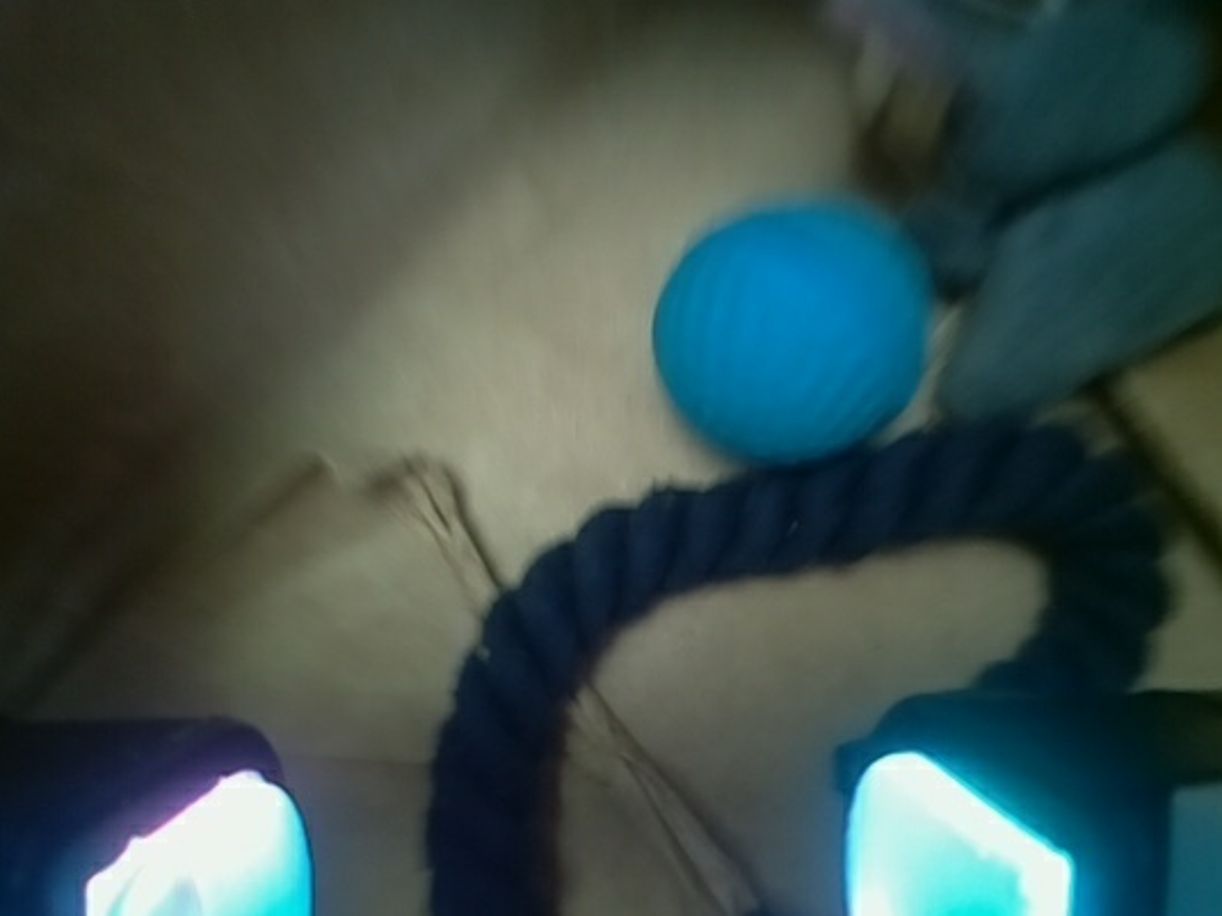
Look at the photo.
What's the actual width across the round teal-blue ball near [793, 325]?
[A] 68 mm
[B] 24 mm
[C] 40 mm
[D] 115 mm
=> C
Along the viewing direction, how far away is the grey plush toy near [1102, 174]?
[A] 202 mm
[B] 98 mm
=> B
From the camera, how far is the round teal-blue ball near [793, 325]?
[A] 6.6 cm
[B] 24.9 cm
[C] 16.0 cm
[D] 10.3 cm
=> D
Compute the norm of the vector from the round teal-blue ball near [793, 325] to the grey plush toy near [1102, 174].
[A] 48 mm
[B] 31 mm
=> A
